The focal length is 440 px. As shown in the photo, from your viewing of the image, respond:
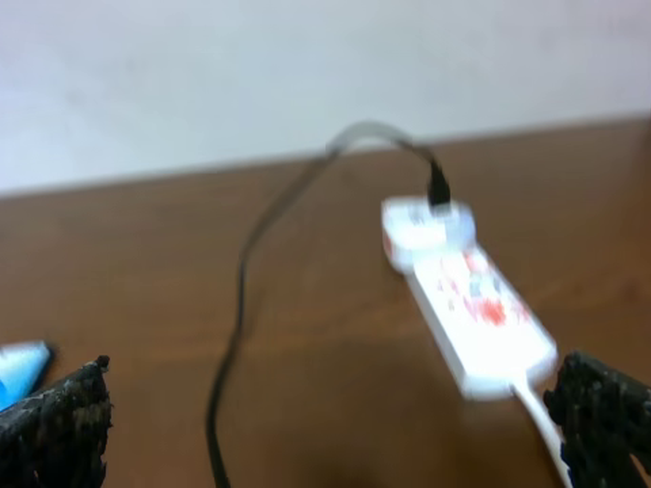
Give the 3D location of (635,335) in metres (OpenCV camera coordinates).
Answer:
(0.219, 0.065, 0.310)

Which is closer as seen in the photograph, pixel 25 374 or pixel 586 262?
pixel 25 374

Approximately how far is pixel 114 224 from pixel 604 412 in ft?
1.67

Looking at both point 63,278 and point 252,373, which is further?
point 63,278

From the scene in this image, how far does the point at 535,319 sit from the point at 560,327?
0.058 ft

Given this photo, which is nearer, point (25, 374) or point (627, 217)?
point (25, 374)

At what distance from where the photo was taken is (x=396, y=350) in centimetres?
31.0

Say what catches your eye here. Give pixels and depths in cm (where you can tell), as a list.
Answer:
- socket (468, 298): 31.3 cm
- cable (239, 319)

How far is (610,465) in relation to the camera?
73 mm

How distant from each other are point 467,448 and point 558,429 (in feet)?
0.60

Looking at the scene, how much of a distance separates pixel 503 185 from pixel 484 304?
0.25 meters

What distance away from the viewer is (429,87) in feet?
1.92

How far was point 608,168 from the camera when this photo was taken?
0.53 metres

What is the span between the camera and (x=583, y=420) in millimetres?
79

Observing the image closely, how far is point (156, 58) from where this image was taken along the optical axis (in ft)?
1.71

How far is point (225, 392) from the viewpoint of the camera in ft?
0.96

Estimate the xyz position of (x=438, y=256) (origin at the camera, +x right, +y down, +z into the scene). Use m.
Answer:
(0.087, 0.010, 0.339)

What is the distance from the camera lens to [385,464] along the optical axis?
0.798ft
